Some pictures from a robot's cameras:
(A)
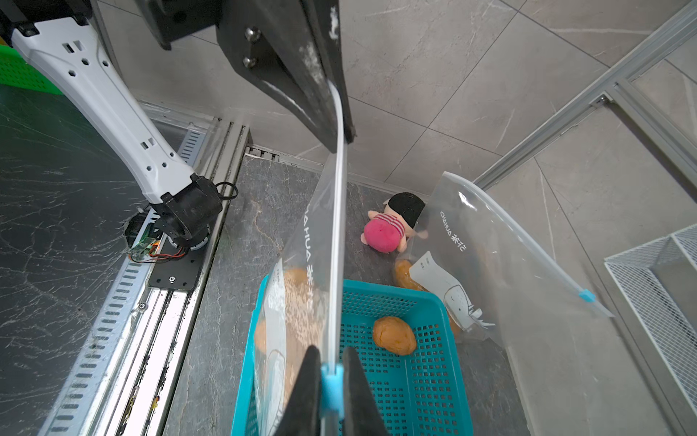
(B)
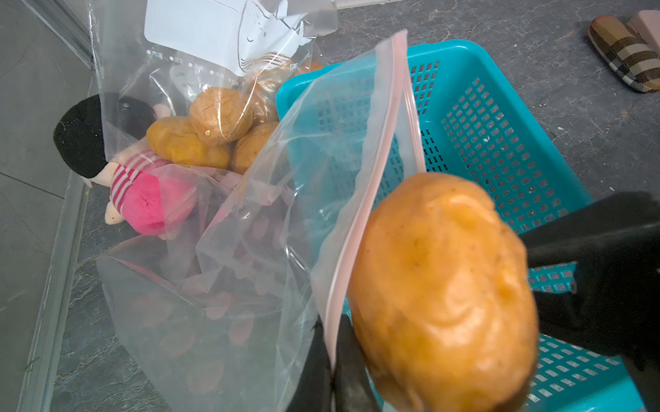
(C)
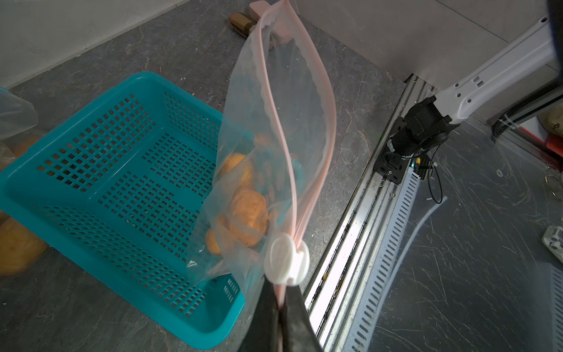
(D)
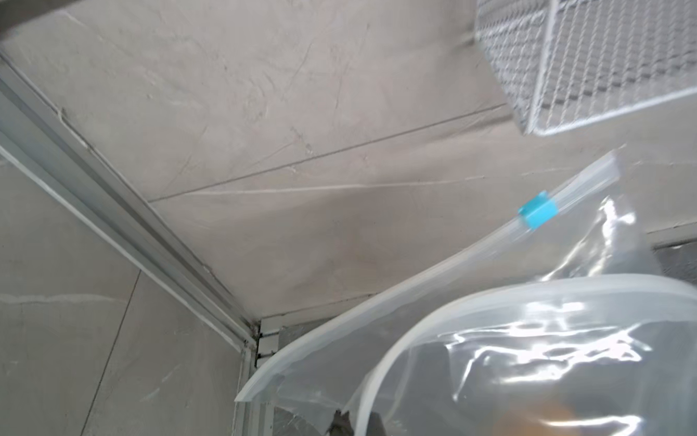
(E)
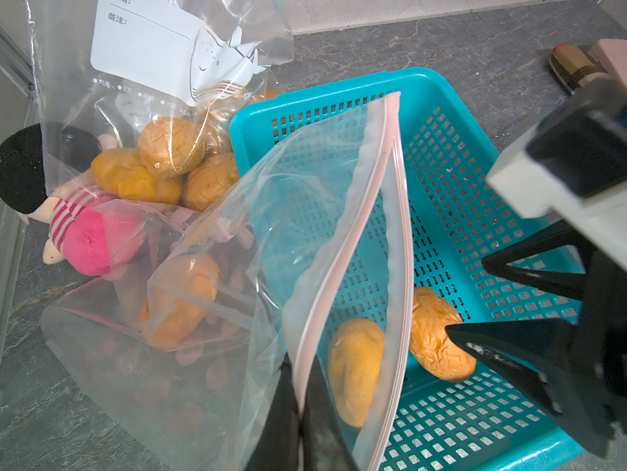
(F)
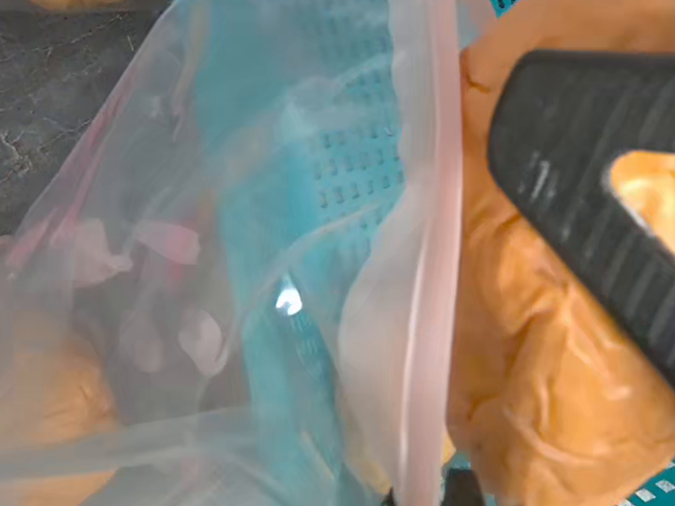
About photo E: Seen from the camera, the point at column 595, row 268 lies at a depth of 126mm.
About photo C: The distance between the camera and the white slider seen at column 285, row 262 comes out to 62mm.
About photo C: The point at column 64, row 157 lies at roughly 294mm from the camera.
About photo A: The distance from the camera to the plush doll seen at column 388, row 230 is 567mm.
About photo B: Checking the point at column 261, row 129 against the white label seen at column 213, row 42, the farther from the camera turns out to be the point at column 261, row 129.
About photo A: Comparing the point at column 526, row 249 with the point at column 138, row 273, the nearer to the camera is the point at column 526, row 249.
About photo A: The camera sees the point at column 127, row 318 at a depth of 378mm.
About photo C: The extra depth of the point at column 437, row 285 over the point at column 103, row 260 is 155mm.
